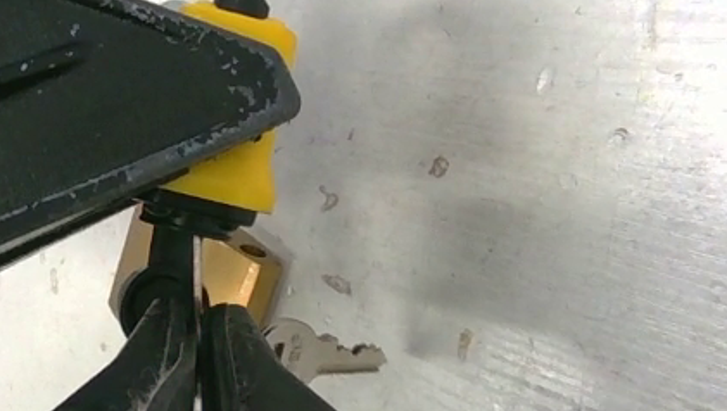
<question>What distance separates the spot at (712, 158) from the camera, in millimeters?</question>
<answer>The camera is 154 mm from the spot at (712, 158).</answer>
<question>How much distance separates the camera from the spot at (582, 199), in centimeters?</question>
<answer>It's roughly 16.9 cm from the lens.</answer>
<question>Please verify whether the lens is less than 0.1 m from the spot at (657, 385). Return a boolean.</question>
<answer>false</answer>
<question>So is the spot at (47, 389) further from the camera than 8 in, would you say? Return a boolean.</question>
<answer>true</answer>
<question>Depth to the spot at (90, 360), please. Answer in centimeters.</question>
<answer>About 30.1 cm.</answer>
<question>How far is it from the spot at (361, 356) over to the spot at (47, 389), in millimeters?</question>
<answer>My estimate is 199 mm.</answer>
